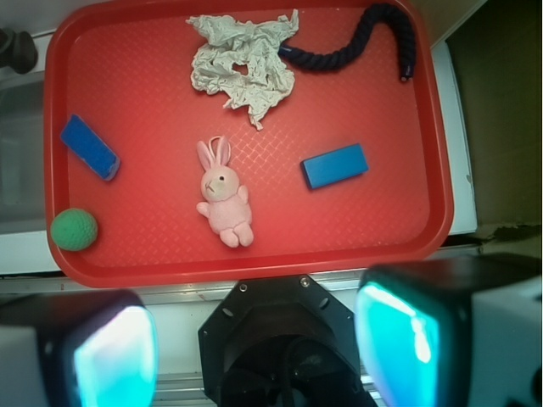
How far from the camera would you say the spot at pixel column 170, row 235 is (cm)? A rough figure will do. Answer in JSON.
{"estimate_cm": 30}
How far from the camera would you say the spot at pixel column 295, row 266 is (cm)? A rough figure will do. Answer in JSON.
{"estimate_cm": 28}
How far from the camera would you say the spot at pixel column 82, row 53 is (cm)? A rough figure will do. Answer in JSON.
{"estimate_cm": 31}
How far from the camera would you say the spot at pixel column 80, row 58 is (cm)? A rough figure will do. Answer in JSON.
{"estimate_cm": 31}
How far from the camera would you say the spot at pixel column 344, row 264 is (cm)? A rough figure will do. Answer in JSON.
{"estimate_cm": 28}
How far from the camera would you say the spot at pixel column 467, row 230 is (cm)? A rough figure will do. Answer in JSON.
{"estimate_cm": 31}
